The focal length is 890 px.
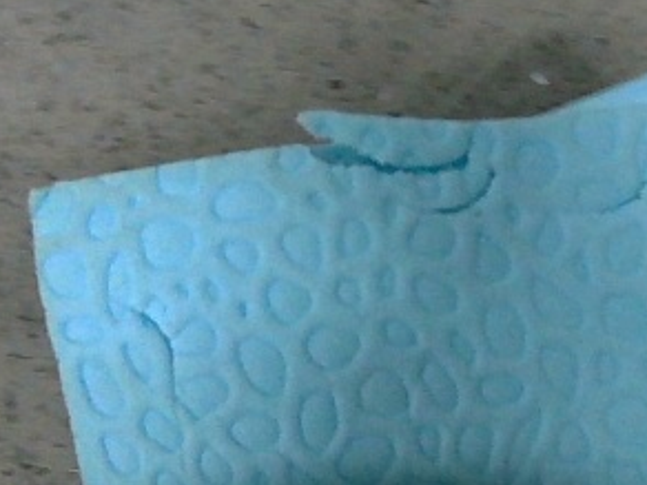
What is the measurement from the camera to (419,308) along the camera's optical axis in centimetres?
6.1

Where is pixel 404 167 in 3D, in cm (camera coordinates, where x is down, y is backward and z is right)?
(-0.5, -6.2, 0.6)

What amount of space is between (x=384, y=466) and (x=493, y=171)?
0.072 feet

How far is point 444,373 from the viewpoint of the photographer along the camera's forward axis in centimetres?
6.1

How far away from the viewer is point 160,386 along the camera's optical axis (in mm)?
63

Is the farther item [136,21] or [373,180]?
[136,21]

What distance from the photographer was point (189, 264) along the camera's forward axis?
0.062 meters

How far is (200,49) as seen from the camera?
21.1cm

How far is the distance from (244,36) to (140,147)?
0.036 meters

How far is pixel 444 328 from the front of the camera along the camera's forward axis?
0.200 ft

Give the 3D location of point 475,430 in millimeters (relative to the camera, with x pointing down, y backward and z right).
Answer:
(13, -61, 11)

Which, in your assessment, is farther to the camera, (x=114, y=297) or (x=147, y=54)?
(x=147, y=54)

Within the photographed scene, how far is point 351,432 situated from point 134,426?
0.016 metres

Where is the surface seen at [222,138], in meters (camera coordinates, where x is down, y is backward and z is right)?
(-0.024, -0.209, -0.023)

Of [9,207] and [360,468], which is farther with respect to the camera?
[9,207]

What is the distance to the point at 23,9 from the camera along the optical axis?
8.26 inches

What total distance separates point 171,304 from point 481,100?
0.528 feet

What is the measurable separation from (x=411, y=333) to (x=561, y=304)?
0.011m

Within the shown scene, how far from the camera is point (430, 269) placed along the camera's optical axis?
61 millimetres

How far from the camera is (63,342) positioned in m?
0.064

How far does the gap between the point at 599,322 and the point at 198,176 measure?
0.030 m
